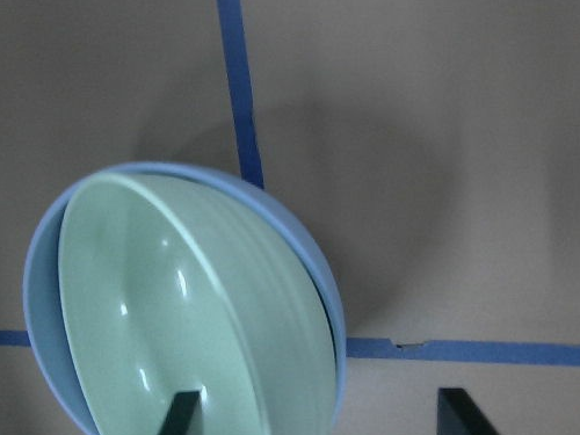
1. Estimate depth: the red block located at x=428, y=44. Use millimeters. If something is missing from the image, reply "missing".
missing
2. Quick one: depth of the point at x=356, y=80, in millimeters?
211 mm
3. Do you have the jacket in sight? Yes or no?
No
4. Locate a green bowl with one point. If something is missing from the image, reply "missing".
x=172, y=324
